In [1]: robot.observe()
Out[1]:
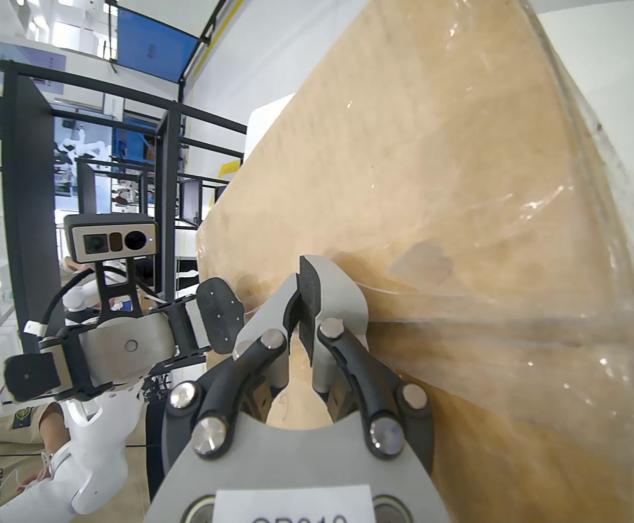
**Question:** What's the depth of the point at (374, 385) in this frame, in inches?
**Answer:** 2.6 inches

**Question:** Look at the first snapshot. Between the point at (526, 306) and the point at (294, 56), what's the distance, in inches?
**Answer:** 73.6 inches

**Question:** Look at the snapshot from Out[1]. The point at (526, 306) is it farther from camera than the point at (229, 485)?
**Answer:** yep

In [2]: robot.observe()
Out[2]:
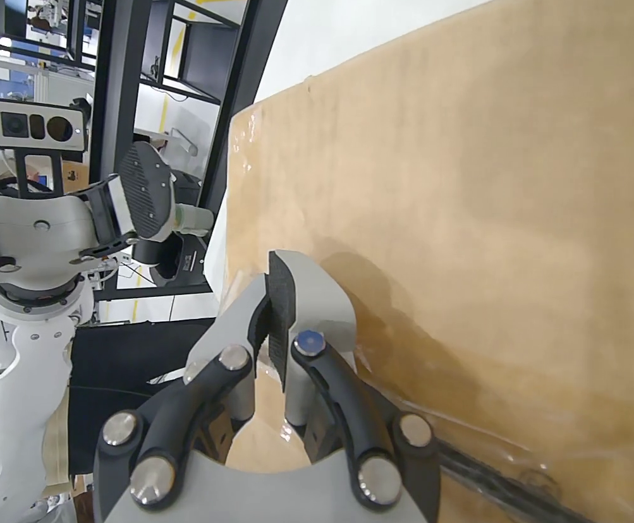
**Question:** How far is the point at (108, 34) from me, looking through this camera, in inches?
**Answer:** 22.5 inches

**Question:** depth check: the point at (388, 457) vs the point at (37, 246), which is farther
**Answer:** the point at (37, 246)

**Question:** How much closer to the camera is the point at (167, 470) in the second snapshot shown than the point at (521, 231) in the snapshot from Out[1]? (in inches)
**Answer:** 0.9 inches

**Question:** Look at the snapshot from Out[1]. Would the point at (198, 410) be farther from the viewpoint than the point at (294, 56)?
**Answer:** nope

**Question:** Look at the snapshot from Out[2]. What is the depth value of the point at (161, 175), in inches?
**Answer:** 6.7 inches

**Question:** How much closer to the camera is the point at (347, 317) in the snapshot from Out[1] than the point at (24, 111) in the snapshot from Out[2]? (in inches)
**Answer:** 3.7 inches

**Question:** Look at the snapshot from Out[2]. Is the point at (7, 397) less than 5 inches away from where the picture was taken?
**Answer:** nope

